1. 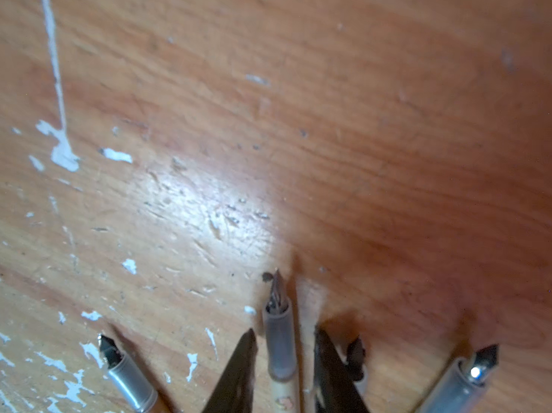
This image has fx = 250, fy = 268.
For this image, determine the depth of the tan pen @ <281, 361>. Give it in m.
Approximately 0.090m
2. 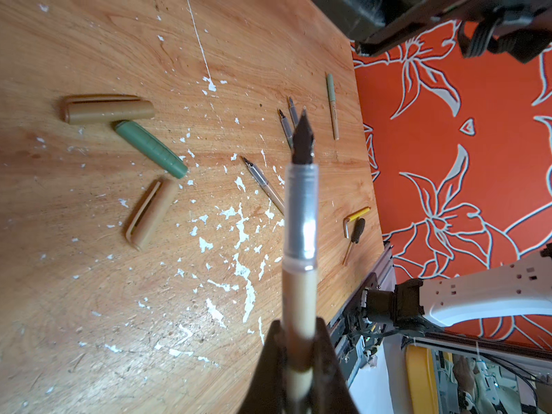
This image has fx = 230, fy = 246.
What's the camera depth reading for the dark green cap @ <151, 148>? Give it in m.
Approximately 0.198m
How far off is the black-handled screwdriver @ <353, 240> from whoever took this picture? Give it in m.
Approximately 0.508m
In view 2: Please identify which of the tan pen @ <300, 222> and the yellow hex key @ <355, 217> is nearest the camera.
The tan pen
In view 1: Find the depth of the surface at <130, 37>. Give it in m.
Approximately 0.066m
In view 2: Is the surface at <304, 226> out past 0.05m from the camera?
Yes
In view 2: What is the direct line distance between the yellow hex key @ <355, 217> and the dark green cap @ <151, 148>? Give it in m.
Approximately 0.440m
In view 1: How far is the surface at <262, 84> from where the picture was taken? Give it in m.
Approximately 0.064m
